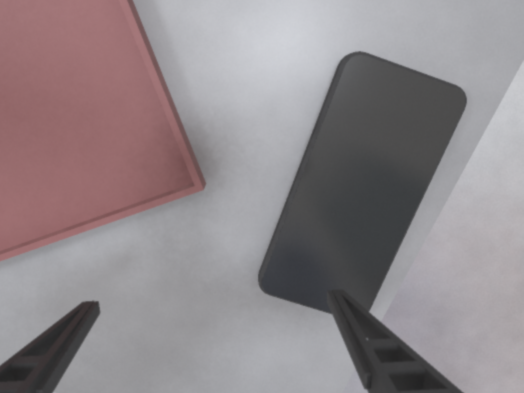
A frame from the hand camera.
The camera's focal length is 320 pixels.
To line the hand up with the phone, how far left or right, and how far up or down? Give it in cm.
Answer: Approximately 7.5 centimetres right and 2.3 centimetres up.
depth of the phone
Give it in cm.
Answer: That's 17.1 centimetres.
Say how the jaws should travel, in their own frame, to arrive at the point at (173, 46). Give it in cm.
Answer: Roughly 2.4 centimetres left, 9.4 centimetres up and 7.7 centimetres forward.
